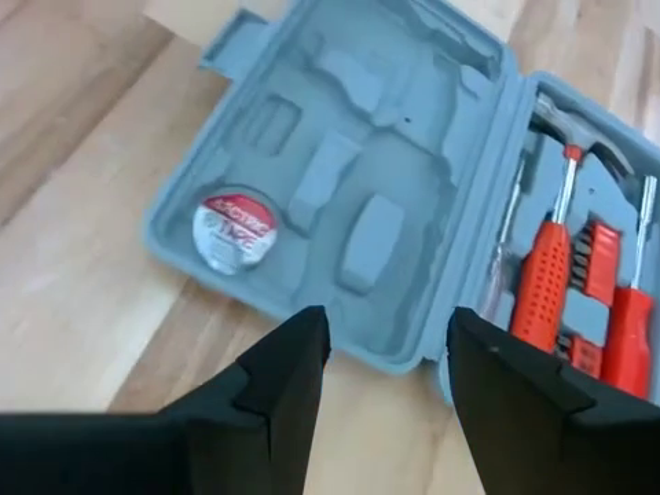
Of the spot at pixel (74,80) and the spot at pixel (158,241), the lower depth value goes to the spot at pixel (158,241).
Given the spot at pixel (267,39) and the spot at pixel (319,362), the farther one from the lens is the spot at pixel (267,39).
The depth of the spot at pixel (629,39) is 13.4 inches.
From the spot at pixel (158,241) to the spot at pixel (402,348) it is 4.3 inches.
